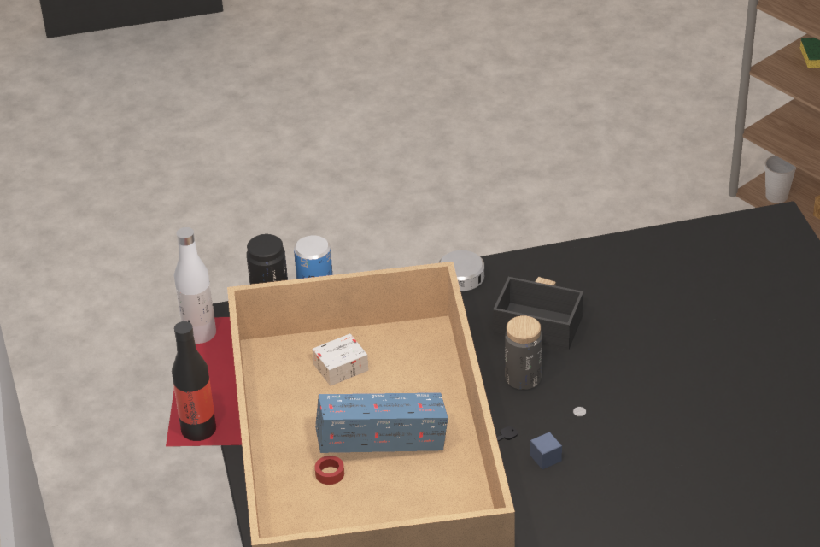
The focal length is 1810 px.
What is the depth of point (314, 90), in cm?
492.0
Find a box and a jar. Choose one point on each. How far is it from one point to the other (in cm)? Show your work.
Box: at (340, 359), depth ~ 312.3 cm
Jar: at (523, 352), depth ~ 304.8 cm
Gap in the image plane ~ 31.2 cm
Depth gap = 312.3 - 304.8 = 7.5 cm
Distance = sqrt(gap in the image plane**2 + depth gap**2) = sqrt(31.2**2 + 7.5**2) = 32.1 cm
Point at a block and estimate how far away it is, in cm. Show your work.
Position in the image: (546, 450)
Edges: (531, 457), (560, 444)
Size in the image = sqrt((560 - 531)**2 + (457 - 444)**2) = 32 px
Physical size ~ 5.3 cm
Distance = focal length * physical size / size in the image = 1810 * 5.3 / 32 = 299.8 cm
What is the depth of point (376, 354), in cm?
318.8
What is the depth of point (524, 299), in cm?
326.5
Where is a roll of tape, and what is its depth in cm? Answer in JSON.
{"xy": [329, 463], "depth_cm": 297.8}
